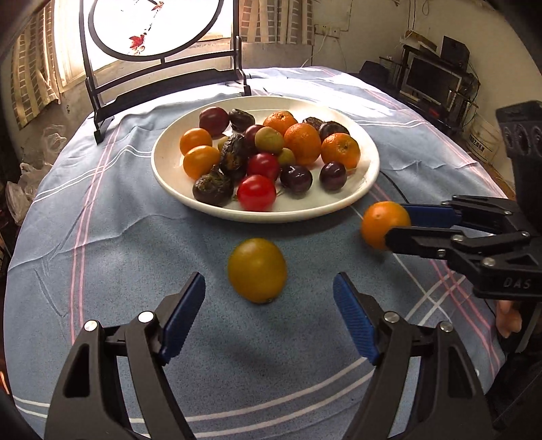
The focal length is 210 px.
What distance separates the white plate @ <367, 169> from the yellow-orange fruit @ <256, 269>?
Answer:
approximately 6.1 inches
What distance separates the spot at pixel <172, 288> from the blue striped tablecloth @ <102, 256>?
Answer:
approximately 3.4 inches
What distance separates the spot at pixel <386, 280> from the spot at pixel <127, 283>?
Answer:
approximately 8.3 inches
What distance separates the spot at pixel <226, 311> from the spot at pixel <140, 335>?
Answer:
approximately 3.0 inches
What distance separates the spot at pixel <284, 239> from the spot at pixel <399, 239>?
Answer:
approximately 3.5 inches
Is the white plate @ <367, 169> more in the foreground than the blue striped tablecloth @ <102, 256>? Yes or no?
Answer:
no
